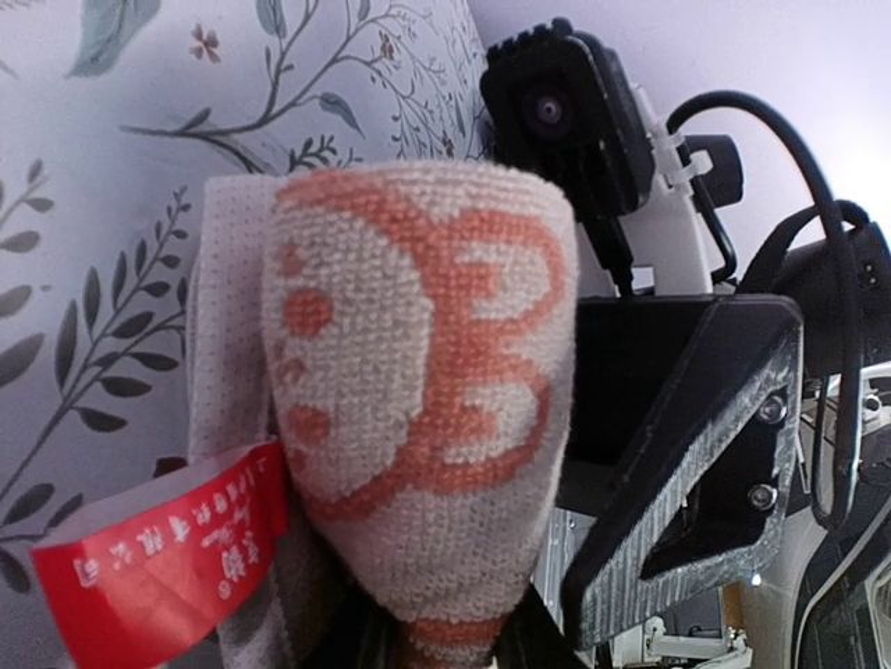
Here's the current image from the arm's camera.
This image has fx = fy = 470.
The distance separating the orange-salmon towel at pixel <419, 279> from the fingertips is 6.8 cm.
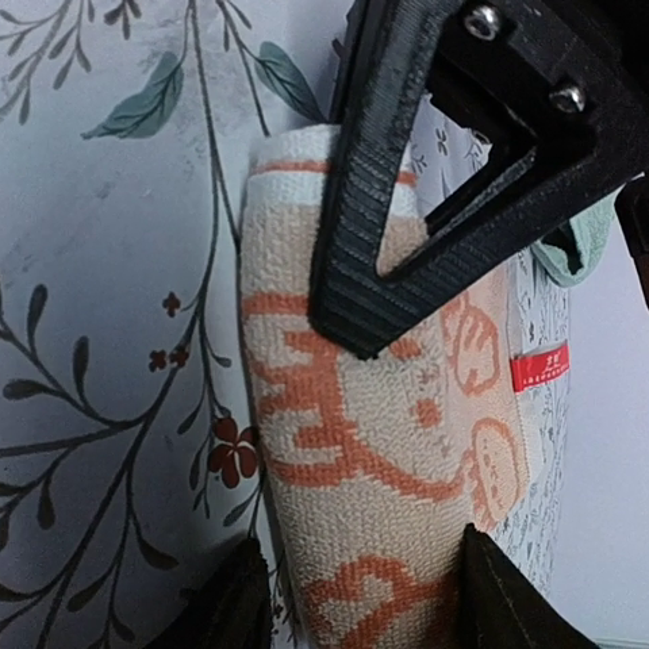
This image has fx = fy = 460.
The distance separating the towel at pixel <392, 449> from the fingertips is 2.9 cm.
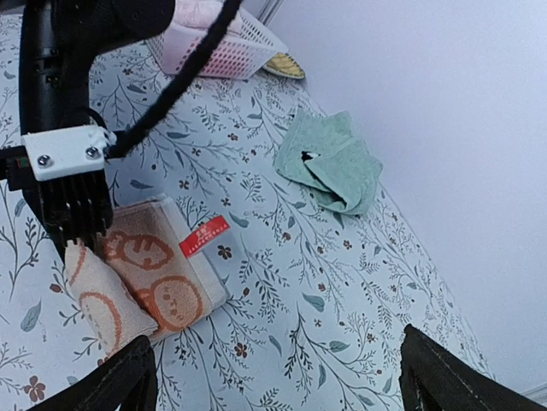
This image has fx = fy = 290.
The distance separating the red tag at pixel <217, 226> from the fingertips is 16.9 cm.
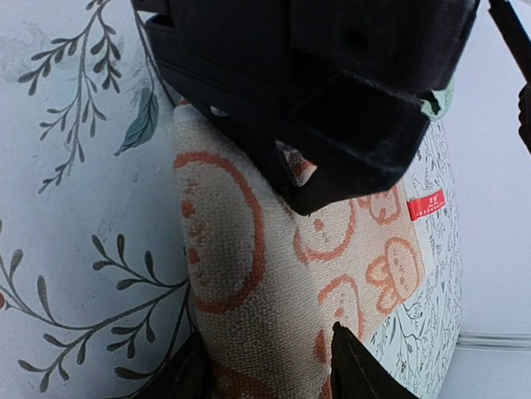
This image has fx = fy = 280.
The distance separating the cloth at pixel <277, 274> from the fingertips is 2.7 cm.
